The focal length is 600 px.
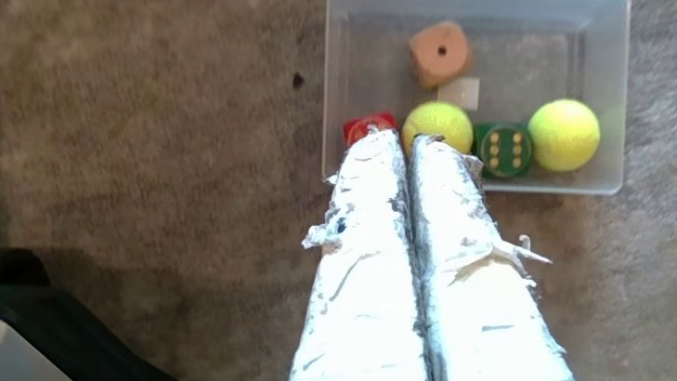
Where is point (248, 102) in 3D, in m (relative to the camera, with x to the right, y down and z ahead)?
(-0.091, -0.088, 0.607)

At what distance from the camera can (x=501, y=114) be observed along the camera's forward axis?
595mm

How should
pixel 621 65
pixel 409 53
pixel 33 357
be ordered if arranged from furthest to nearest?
pixel 409 53, pixel 621 65, pixel 33 357

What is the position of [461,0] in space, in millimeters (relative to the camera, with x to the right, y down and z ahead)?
(113, -175, 551)

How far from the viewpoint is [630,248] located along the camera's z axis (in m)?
0.60

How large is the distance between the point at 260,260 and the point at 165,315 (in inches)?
4.44

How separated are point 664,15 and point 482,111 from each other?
8.19 inches

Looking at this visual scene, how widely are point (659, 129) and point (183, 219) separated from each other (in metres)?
0.49

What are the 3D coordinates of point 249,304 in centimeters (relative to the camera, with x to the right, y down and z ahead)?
(-9.1, 11.6, 61.4)

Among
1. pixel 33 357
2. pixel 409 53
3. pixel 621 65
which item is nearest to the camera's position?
pixel 33 357

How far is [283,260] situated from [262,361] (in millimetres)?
105

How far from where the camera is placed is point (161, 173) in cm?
61.2

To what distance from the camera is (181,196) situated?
613mm

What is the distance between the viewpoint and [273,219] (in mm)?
610

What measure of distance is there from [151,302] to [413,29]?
38.3 cm

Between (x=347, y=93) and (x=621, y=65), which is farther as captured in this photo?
(x=347, y=93)

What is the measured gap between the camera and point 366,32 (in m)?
0.60

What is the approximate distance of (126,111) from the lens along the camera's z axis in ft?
2.01

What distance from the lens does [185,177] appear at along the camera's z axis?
612 mm

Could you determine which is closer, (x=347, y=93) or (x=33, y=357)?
(x=33, y=357)

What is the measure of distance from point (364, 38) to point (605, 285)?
34.9 centimetres

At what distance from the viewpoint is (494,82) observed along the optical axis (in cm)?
59.5
